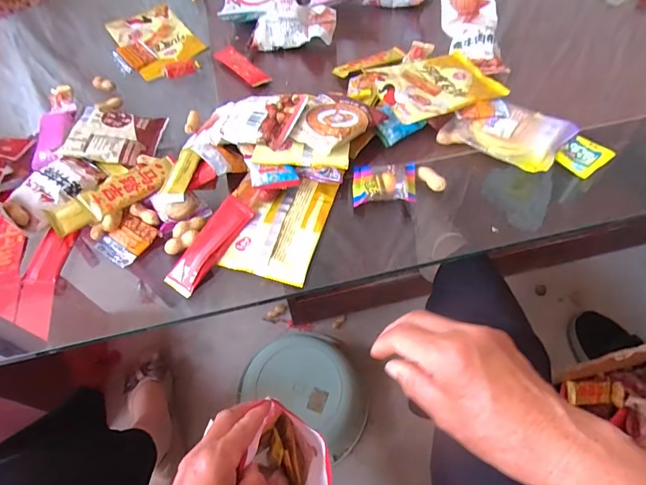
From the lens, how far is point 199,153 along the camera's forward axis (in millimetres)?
416

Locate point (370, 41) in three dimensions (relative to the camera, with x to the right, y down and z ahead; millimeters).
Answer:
(77, -322, 634)

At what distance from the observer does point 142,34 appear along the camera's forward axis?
1.948ft

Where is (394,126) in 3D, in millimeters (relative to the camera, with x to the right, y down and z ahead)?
(83, -134, 459)

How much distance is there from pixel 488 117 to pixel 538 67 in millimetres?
911

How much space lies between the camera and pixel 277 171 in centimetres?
41.2

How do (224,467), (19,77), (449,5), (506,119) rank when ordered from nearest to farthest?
(224,467) < (506,119) < (449,5) < (19,77)

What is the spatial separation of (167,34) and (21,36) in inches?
17.33

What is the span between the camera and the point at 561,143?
433mm

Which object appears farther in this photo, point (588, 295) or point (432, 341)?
point (588, 295)

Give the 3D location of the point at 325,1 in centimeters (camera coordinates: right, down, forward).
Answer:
(0.4, -35.8, 58.8)

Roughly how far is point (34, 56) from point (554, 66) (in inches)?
52.23

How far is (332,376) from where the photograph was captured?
0.68 m

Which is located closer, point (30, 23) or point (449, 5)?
point (449, 5)

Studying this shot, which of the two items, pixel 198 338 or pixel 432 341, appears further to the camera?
pixel 198 338

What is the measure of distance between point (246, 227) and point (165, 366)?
1.718 ft

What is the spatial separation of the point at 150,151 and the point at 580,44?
1.22 meters

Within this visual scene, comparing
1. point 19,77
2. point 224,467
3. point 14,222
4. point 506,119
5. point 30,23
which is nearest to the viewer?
point 224,467

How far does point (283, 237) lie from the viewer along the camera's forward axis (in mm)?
390

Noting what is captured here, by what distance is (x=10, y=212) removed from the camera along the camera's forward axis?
0.39m

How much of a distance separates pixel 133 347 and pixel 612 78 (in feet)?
4.86

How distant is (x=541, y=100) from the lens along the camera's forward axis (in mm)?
1226

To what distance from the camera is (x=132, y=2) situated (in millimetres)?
802
